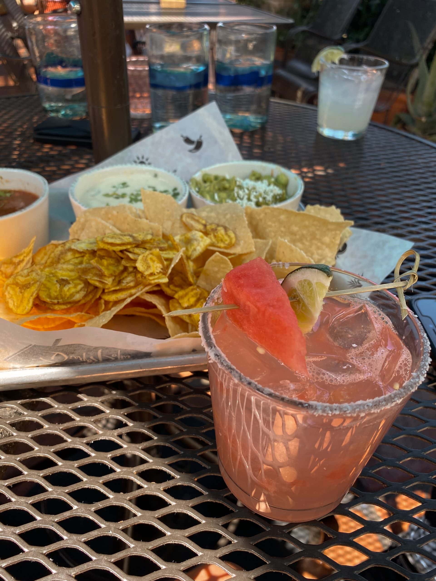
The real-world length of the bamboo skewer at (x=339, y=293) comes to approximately 106 millimeters.
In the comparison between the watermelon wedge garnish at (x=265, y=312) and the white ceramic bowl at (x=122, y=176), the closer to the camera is the watermelon wedge garnish.
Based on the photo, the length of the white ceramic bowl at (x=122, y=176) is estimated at 92 millimeters.
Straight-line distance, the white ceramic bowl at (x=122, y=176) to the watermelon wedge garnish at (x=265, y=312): 293 millimeters.
